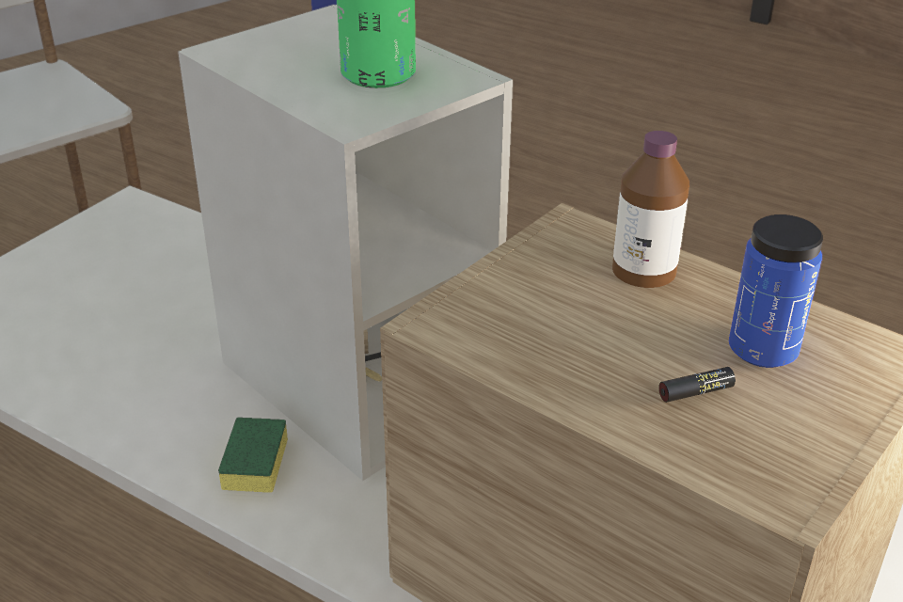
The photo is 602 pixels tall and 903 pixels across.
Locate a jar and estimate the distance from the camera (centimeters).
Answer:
[776,290], 93.6 centimeters

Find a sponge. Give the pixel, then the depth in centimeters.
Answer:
[253, 454], 134.5 centimeters

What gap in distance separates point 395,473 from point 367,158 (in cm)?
51.3

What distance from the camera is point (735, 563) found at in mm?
870

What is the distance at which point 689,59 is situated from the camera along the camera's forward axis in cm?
398.0

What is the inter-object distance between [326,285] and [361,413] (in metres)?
0.167

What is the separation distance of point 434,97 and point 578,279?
258 millimetres

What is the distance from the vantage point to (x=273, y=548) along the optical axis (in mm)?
1267

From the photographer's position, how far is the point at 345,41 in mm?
1182

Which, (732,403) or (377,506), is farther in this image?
(377,506)

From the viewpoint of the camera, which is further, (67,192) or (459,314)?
(67,192)

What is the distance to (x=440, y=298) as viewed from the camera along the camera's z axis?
1.075m

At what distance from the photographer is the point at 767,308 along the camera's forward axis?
950 millimetres

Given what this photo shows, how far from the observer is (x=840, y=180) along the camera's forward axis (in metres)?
3.254

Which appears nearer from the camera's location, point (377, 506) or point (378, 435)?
point (377, 506)

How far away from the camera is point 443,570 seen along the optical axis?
1149 mm

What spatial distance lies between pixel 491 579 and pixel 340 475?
0.324 m

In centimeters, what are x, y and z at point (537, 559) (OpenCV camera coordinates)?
(8.1, 24.2, 103.5)

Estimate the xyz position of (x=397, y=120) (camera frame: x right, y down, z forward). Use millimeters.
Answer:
(-56, -186, 1138)
